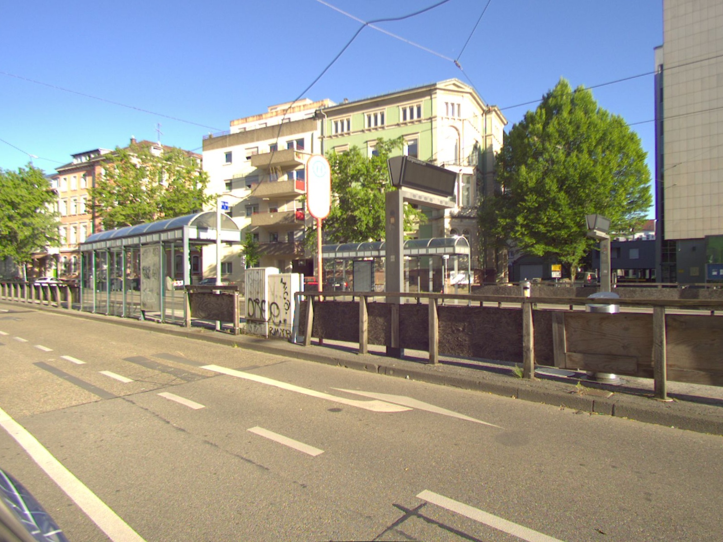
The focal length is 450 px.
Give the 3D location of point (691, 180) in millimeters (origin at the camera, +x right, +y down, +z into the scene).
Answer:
(24035, -6412, 32209)

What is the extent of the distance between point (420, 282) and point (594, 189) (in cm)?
1400

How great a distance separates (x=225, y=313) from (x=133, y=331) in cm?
359

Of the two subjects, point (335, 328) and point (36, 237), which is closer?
point (335, 328)

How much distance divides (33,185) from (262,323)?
6224 cm

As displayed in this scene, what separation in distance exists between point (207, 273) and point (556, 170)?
116 feet

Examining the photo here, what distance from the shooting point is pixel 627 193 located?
99.1 feet

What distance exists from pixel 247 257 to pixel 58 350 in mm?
30204

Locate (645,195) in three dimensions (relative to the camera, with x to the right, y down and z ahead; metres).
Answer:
(19.67, -5.04, 30.61)

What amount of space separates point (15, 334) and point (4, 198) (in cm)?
5467

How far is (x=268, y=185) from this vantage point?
41958 mm

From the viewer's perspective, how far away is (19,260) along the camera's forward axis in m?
56.6

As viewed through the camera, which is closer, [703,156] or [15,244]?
[703,156]

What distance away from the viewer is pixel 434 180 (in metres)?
7.92

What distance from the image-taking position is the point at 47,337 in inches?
442

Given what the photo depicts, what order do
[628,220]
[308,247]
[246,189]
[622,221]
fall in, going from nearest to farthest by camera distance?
1. [622,221]
2. [628,220]
3. [308,247]
4. [246,189]

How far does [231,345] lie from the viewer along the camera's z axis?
30.3 ft

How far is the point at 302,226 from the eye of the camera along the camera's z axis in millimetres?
41784

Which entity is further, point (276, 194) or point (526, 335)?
point (276, 194)

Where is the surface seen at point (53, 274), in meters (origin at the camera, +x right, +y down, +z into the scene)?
(-42.32, 0.44, 63.21)

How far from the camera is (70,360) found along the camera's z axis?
8.09 meters

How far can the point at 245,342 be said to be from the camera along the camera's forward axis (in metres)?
9.17

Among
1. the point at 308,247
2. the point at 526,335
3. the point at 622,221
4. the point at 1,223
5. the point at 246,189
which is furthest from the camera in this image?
the point at 1,223
